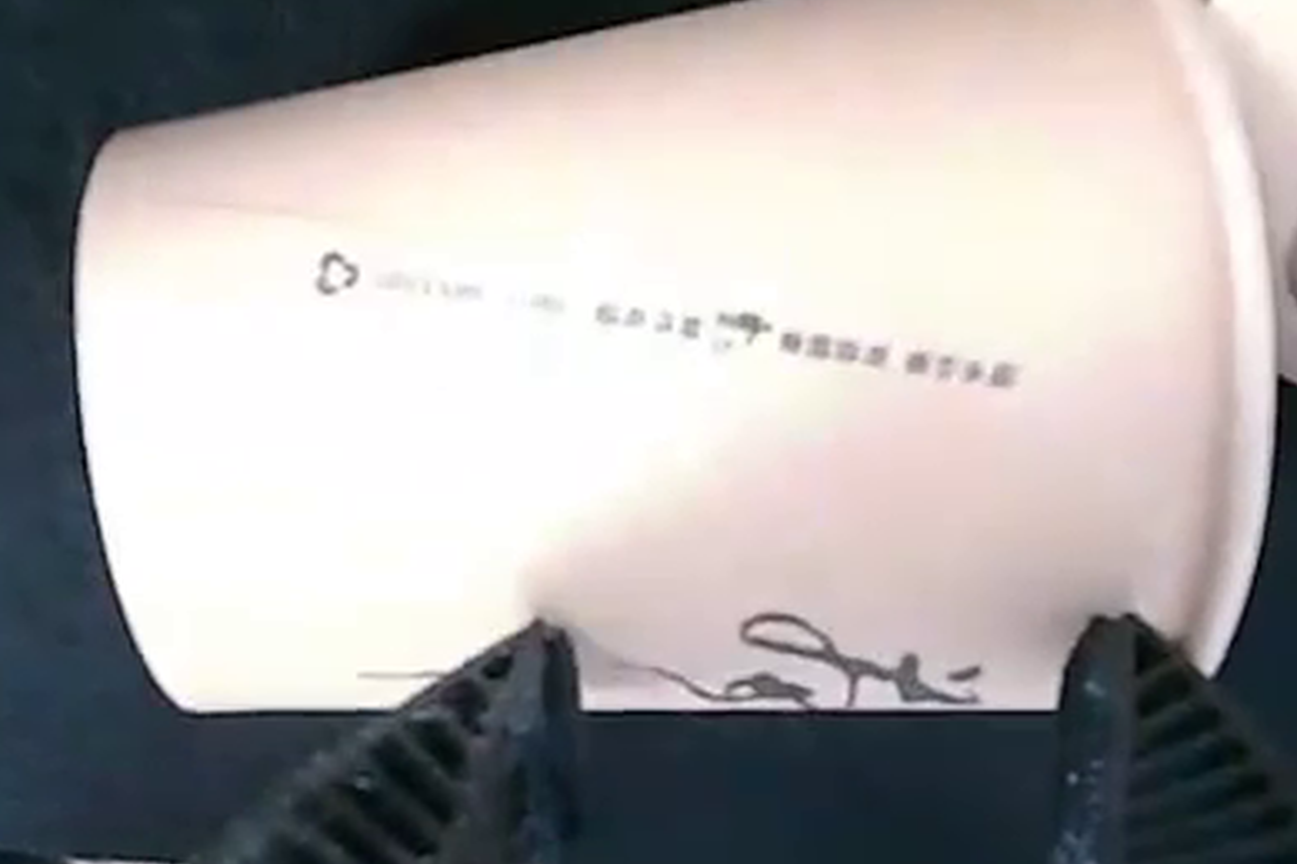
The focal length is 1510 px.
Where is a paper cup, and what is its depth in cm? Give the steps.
Position in the image: (798, 345)
Endpoints: (103, 536), (1264, 257)
Apparent size = √((1264 − 103)² + (536 − 257)²) = 1194 px
True size ≈ 10.3 cm
Distance = focal length × true size ÷ apparent size = 1510 × 10.3 ÷ 1194 = 13.0 cm
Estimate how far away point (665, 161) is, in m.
0.126
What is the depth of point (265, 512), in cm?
13.6
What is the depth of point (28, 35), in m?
0.165
